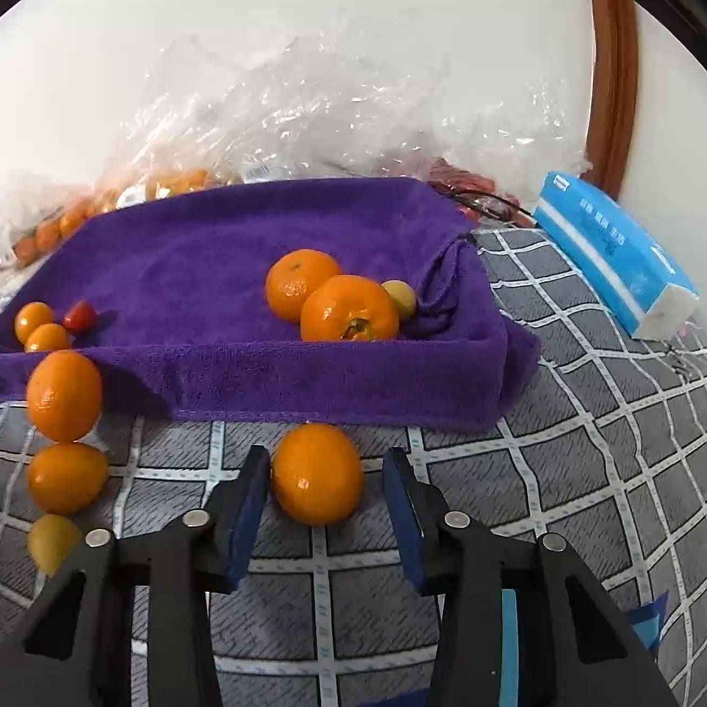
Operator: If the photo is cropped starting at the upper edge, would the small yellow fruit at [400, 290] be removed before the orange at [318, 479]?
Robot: yes
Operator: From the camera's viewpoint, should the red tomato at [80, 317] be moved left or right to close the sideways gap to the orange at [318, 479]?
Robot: right
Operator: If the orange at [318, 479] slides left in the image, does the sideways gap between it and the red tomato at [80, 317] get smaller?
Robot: yes
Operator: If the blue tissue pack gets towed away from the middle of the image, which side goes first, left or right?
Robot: right
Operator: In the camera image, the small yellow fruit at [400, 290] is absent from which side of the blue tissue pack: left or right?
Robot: right
